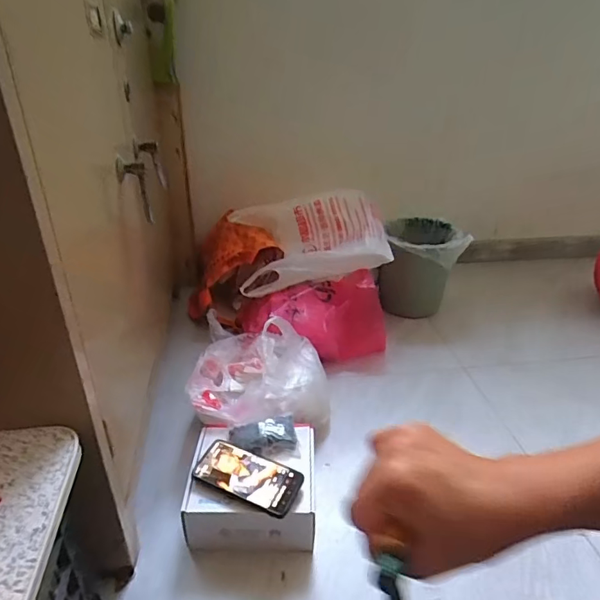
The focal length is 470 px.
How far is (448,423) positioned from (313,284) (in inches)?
18.07

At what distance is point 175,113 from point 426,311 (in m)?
0.896

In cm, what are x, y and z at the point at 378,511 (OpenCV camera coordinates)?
(4.9, 13.1, 29.3)

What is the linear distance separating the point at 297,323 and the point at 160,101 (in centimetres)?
70.5

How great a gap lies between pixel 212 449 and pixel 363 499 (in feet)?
1.684

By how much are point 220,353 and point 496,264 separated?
47.50 inches

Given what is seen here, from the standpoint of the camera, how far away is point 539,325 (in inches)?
55.37

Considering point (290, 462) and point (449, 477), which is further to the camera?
point (290, 462)

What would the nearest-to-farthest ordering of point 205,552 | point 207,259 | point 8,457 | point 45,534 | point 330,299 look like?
point 45,534, point 8,457, point 205,552, point 330,299, point 207,259

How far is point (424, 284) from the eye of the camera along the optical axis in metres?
1.330

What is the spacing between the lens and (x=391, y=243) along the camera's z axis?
48.85 inches

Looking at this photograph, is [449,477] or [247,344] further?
[247,344]

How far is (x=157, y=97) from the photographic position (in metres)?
1.255

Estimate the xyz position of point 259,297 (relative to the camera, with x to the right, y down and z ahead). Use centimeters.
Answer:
(-10.4, -0.6, 123.0)

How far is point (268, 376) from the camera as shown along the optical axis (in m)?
0.891

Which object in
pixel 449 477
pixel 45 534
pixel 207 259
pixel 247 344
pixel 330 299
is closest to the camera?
pixel 449 477

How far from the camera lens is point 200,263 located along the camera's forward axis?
1.585 meters

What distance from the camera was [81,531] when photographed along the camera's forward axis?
2.267ft

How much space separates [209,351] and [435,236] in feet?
2.533

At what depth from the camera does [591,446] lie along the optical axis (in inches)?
13.09

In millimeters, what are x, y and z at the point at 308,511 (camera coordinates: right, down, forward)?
(13, 315, 705)

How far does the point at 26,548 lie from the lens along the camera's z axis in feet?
1.377

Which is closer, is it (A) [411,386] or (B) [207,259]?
(A) [411,386]
